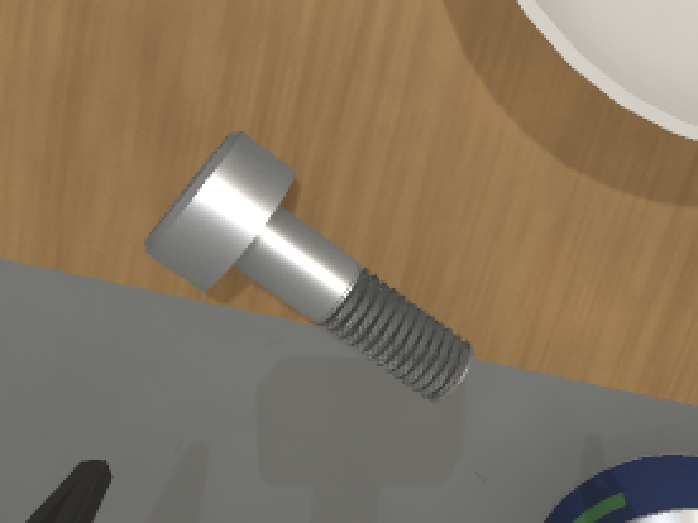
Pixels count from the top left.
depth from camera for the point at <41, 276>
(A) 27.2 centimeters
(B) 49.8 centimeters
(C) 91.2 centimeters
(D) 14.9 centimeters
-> A
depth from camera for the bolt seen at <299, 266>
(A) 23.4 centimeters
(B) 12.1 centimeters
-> A
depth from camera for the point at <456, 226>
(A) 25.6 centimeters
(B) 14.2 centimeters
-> A
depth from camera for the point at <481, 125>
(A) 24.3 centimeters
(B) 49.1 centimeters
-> A
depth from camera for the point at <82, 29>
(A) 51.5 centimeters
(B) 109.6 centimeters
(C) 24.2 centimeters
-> C
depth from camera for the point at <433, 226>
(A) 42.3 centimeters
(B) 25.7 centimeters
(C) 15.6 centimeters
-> B
